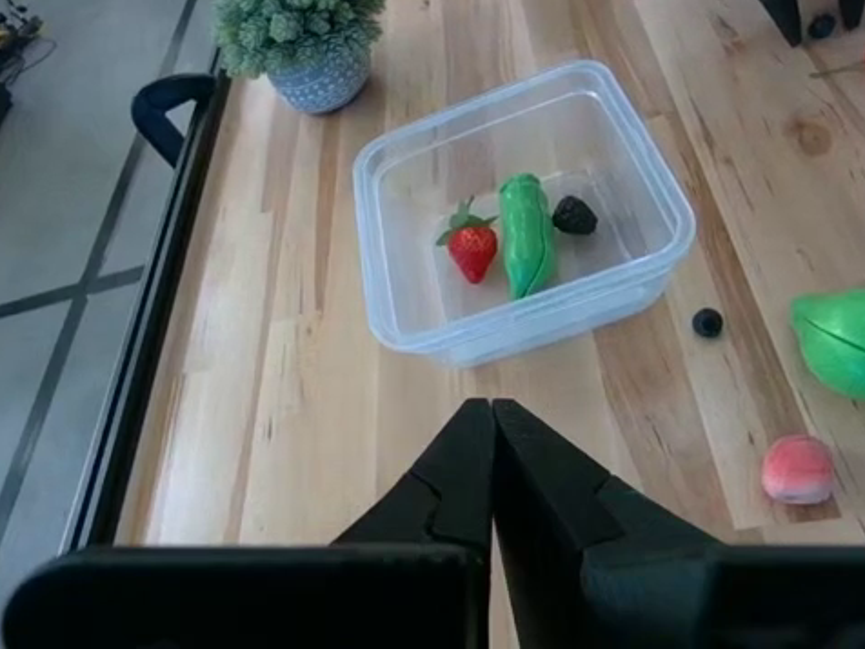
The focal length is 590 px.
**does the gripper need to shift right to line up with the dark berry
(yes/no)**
Yes

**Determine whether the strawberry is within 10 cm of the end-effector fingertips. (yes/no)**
No

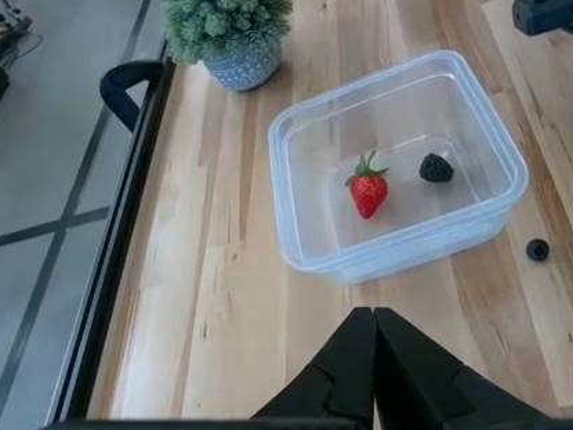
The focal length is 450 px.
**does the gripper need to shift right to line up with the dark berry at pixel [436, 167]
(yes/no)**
Yes

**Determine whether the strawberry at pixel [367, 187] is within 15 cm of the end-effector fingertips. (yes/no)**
No

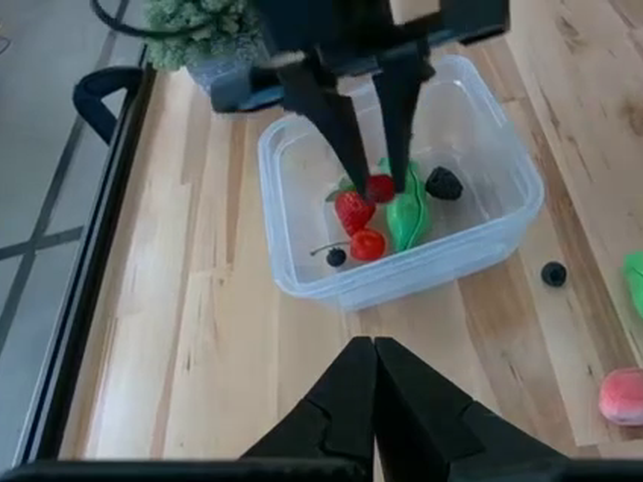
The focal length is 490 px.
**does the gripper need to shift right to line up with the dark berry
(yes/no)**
Yes

